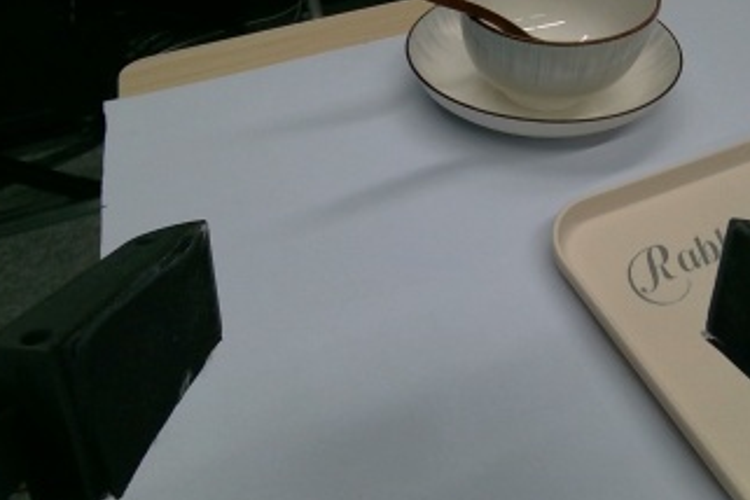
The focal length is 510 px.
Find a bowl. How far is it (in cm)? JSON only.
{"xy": [580, 1], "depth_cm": 33.3}
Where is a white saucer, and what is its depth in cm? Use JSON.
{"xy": [470, 89], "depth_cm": 35.0}
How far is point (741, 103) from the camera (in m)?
0.342
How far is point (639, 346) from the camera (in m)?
0.222
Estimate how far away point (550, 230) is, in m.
0.272
